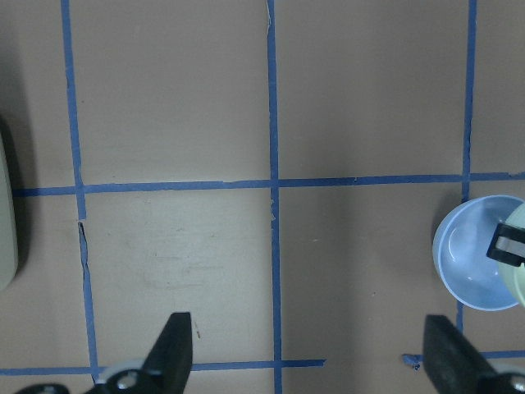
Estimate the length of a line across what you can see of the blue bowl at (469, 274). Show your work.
Actual size ≈ 12.8 cm
Opposite edges: (473, 307), (480, 198)
Size in pixels = sqrt((480 - 473)^2 + (307 - 198)^2) = 109 px
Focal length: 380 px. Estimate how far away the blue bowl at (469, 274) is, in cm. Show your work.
Distance from the camera = focal length * actual size / size in pixels = 380 * 12.8 / 109 = 44.6 cm
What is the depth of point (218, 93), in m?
0.461
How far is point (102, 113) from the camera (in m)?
0.463
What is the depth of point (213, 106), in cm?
46.3
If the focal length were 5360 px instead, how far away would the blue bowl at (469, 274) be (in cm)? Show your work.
Distance from the camera = focal length * actual size / size in pixels = 5360 * 12.8 / 109 = 629.4 cm
